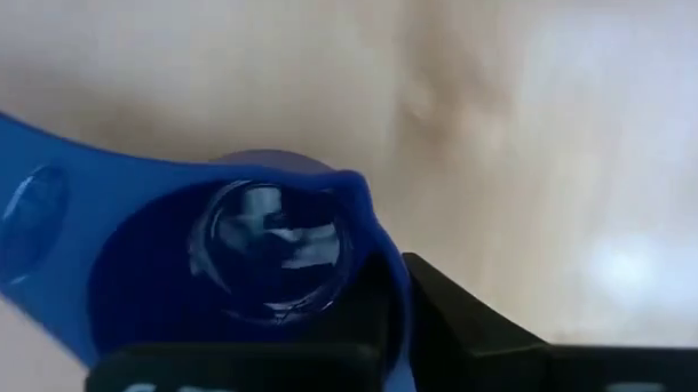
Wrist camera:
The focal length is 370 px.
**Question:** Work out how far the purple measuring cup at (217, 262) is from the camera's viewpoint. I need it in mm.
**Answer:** approximately 122 millimeters

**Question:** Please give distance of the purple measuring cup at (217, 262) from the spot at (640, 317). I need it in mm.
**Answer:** approximately 213 millimeters

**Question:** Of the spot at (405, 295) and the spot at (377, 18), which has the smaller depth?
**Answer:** the spot at (405, 295)

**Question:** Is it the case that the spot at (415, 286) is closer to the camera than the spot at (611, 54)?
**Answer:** yes

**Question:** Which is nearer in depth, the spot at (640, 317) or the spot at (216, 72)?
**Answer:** the spot at (216, 72)

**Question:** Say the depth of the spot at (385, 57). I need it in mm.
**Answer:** approximately 130 millimeters

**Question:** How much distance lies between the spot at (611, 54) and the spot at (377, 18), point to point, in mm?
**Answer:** approximately 103 millimeters

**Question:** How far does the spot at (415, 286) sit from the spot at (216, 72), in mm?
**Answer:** approximately 90 millimeters

